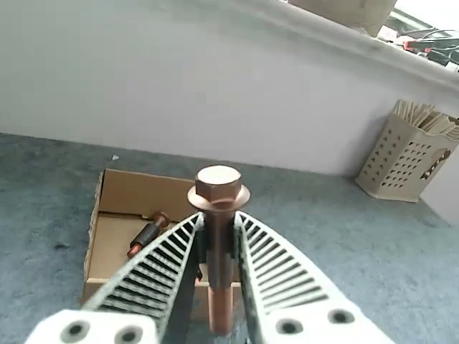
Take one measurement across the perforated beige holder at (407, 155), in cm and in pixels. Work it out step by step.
Real size ≈ 15.3 cm
Edge pixels: (386, 199), (423, 131)
Size in the image = √((423 − 386)² + (199 − 131)²) = 77 px
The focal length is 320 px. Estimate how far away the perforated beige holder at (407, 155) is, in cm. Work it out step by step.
Distance from the camera = focal length × real size ÷ size in the image = 320 × 15.3 ÷ 77 = 63.6 cm
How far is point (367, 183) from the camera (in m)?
0.67
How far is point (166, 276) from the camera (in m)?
0.10
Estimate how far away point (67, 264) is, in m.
0.31
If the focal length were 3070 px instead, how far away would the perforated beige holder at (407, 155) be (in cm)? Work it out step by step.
Distance from the camera = focal length × real size ÷ size in the image = 3070 × 15.3 ÷ 77 = 610.0 cm
